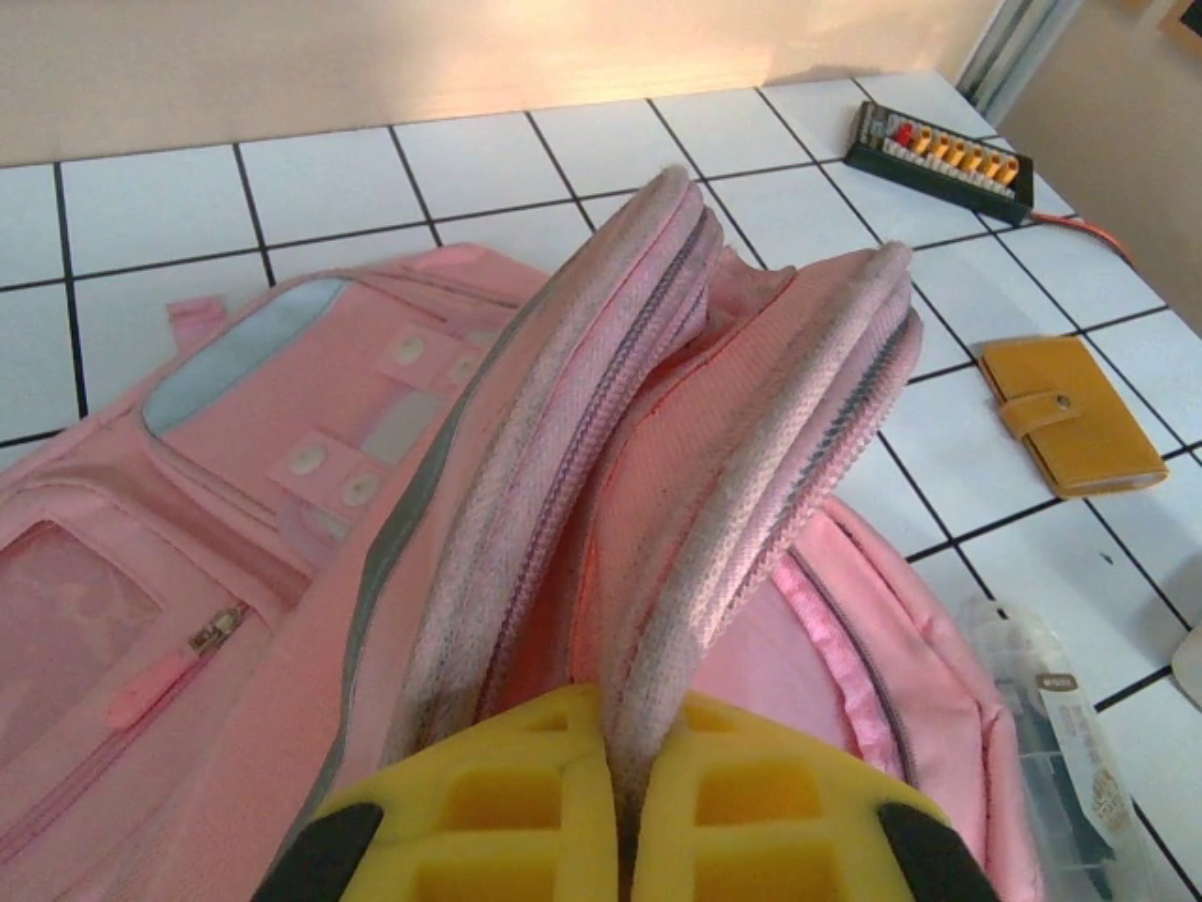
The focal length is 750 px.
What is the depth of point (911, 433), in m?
0.437
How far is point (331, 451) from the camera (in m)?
0.311
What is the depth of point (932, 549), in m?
0.395
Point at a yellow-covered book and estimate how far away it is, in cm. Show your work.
Location: (1062, 408)
Opposite edges: (1015, 340), (1117, 491)
Apparent span = √((1117 − 1015)² + (491 − 340)²) = 182 px
Real span ≈ 11.2 cm
Depth = focal length × real span ÷ apparent span = 750 × 11.2 ÷ 182 = 46.2 cm
